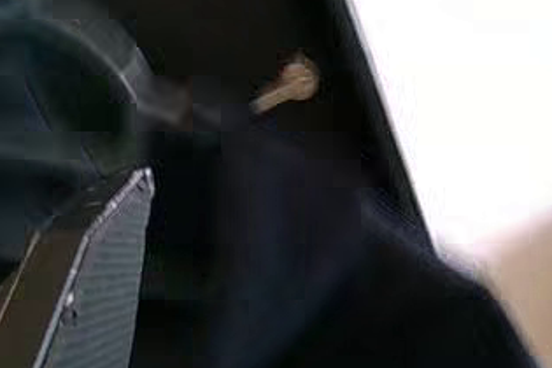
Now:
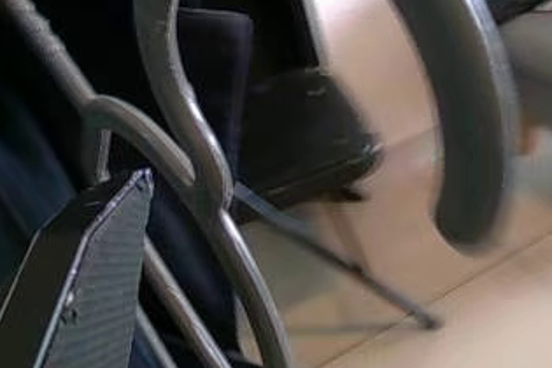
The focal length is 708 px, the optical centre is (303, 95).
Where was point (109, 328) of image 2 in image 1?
on the gripper
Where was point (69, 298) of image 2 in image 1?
on the gripper
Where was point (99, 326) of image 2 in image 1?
on the gripper
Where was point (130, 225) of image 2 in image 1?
on the gripper
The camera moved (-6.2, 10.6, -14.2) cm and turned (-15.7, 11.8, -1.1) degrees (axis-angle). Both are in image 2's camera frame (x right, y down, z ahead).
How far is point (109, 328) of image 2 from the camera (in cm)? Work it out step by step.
Same point in image 1: it moves with the camera, so can't triangulate
Depth by eye ≈ 8.6 cm
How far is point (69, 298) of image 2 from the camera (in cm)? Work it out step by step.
Same point in image 1: it moves with the camera, so can't triangulate
Depth by eye ≈ 7.7 cm
